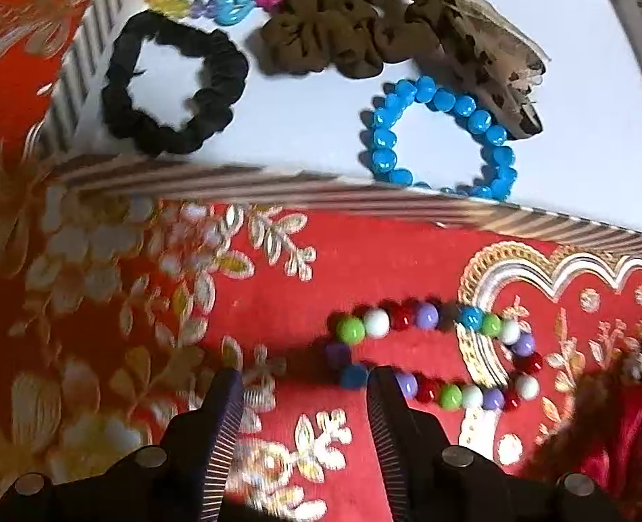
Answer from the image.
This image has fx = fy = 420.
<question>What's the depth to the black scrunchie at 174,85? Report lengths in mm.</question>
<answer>Roughly 149 mm</answer>
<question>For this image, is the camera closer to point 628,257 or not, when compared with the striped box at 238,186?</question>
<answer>No</answer>
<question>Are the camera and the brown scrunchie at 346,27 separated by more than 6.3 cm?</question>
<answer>Yes</answer>
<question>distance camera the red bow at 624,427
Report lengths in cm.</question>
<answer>Roughly 13.0 cm</answer>
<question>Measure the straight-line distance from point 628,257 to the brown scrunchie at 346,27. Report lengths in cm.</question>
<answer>Roughly 17.6 cm</answer>
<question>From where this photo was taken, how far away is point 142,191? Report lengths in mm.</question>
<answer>Roughly 135 mm</answer>
